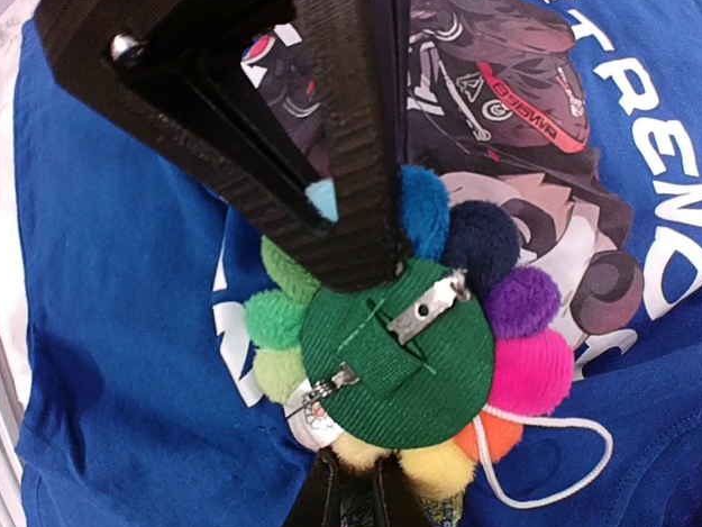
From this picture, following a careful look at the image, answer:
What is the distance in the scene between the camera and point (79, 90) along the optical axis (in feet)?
0.180

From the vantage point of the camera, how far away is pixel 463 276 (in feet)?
0.236

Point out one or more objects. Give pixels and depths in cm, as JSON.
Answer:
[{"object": "metal pin bar", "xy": [429, 308], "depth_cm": 7.3}]

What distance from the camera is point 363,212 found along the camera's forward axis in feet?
0.213

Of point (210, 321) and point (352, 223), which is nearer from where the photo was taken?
point (352, 223)

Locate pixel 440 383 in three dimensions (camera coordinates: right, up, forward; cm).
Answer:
(1.8, -2.4, 7.3)

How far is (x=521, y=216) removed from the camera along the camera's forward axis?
0.114 meters

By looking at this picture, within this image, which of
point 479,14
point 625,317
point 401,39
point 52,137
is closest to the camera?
point 401,39

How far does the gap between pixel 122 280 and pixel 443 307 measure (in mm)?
119

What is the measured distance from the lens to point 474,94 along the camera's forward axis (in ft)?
0.420

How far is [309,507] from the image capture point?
0.064 m

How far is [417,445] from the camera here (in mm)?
75

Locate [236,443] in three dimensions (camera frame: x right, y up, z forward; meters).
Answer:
(-0.035, -0.056, 0.106)

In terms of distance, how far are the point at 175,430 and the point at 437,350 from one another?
0.296ft

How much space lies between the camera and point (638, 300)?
88 millimetres

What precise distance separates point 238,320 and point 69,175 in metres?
0.128

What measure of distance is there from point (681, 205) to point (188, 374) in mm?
178
